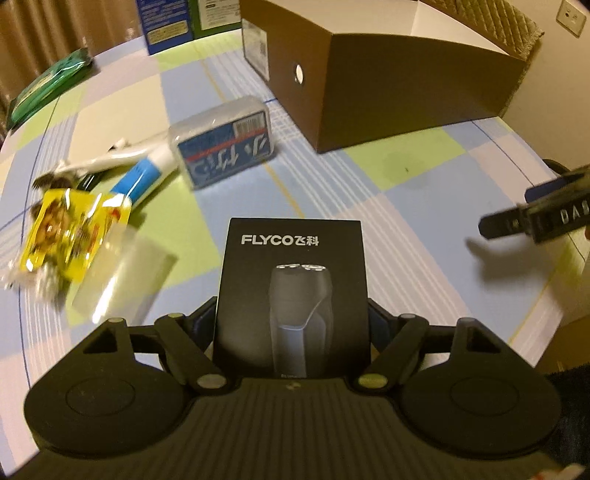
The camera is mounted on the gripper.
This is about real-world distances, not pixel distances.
how far apart the spot at pixel [323, 165] and the spot at pixel [373, 332]
Reply in plain English. -> I get 16.3cm.
How long would a straight line from the spot at pixel [422, 165] to the spot at pixel [435, 111] be? Reply in plain English. -> 7.5cm
Determine the distance from the spot at pixel [156, 160] to the spot at pixel [100, 294]. Reply in plain English. -> Close to 12.3cm.
What distance is the spot at pixel [435, 111] from the camera at? Reply in plain English. -> It's about 25.6cm away.
